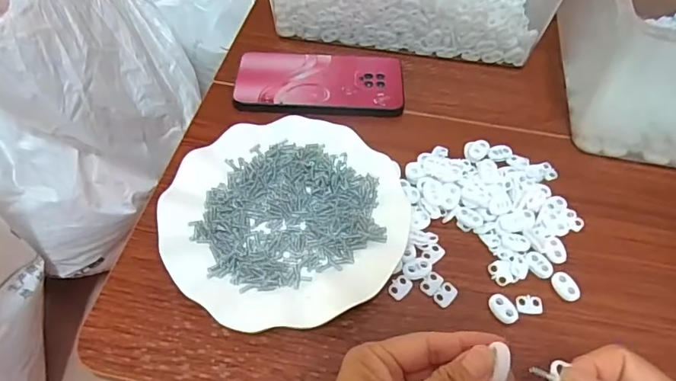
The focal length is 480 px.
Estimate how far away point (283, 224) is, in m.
0.368
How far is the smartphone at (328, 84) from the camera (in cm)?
48.3
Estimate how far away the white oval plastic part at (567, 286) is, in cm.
35.8
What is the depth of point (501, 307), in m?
0.343
